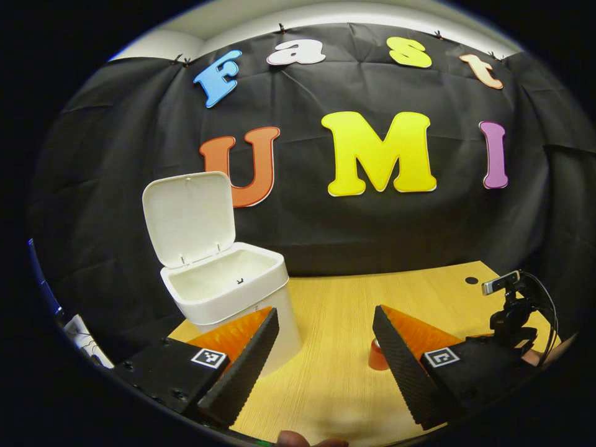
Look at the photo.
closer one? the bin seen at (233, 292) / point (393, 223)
bin seen at (233, 292)
